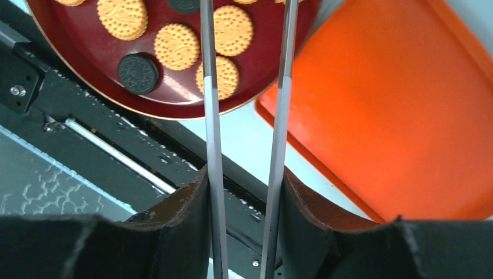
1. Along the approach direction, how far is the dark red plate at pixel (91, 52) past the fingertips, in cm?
18.0
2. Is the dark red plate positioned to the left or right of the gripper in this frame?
left
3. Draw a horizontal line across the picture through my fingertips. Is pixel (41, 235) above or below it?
below
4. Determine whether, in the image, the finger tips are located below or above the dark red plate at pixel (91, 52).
below
